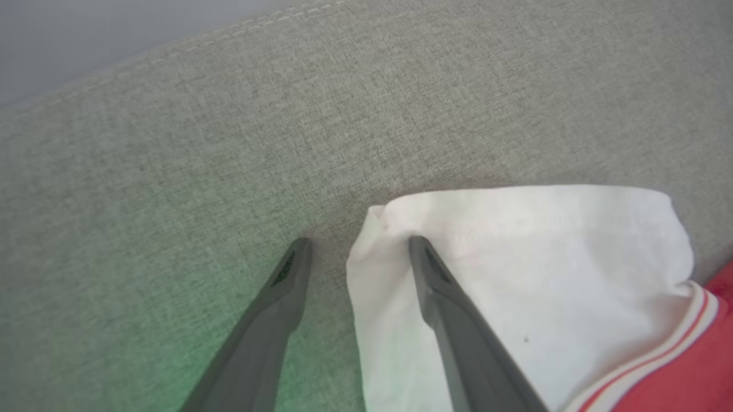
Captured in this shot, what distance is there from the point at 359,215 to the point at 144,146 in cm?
8.0

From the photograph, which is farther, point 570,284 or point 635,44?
point 635,44

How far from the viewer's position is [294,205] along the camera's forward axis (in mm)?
101

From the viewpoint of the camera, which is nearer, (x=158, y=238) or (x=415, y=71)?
(x=158, y=238)

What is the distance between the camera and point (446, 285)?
0.079 m

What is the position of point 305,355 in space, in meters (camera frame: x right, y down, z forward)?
(-0.021, 0.055, 0.095)

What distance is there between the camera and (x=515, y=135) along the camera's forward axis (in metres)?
0.118

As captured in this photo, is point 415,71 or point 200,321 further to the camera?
point 415,71

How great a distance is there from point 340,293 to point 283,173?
1.89 inches

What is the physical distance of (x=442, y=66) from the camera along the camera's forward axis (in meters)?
0.120

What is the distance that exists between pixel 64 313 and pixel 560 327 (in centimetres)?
17.6

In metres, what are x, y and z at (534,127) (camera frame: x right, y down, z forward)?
(0.073, -0.030, 0.120)

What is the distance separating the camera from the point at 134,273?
0.295ft

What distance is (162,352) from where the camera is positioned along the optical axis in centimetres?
8.9

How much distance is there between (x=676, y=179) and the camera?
0.435ft

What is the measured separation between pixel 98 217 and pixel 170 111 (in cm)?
4.4

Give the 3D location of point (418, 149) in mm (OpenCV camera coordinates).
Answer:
(21, -19, 111)

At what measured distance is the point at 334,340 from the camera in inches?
3.82

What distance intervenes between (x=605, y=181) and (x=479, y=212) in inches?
2.73

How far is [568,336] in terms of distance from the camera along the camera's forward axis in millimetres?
106

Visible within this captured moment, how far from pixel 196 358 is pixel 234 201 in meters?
0.054
